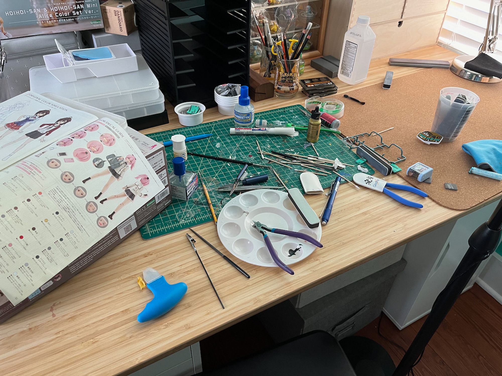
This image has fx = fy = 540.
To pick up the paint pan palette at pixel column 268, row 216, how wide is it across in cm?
17.7
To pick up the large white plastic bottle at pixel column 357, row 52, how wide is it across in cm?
7.1
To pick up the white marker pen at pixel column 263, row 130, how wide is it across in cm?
1.3
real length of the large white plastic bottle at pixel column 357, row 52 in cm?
16.7
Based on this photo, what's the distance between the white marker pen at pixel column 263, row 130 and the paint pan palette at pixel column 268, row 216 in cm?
24.9
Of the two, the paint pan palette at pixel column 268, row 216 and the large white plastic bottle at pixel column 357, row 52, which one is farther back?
large white plastic bottle
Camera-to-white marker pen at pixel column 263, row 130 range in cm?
112.0
